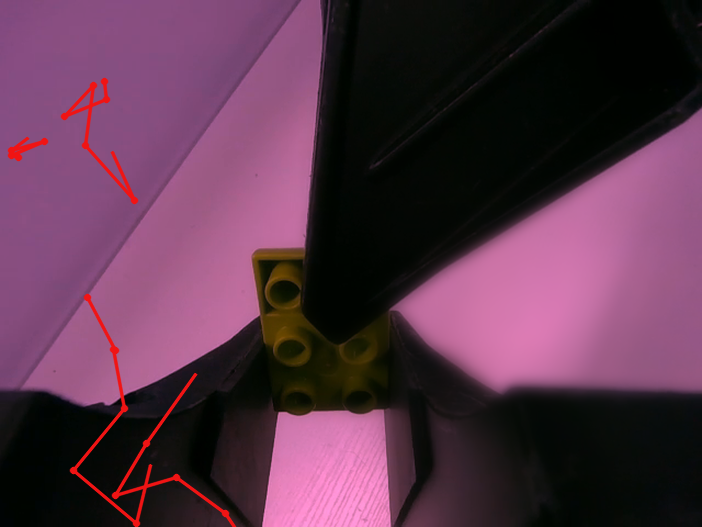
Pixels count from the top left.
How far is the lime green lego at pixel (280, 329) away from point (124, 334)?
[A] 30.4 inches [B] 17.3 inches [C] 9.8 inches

B

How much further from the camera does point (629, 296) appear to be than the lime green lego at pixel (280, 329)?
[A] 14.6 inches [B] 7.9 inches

B

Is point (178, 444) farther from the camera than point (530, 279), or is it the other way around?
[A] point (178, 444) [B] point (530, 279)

B

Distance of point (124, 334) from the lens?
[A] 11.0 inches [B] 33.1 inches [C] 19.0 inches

C

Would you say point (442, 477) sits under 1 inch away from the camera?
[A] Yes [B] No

B

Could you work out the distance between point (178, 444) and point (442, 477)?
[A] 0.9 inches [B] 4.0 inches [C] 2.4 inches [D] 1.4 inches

D

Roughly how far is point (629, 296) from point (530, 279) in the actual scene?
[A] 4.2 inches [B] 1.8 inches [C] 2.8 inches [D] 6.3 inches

C

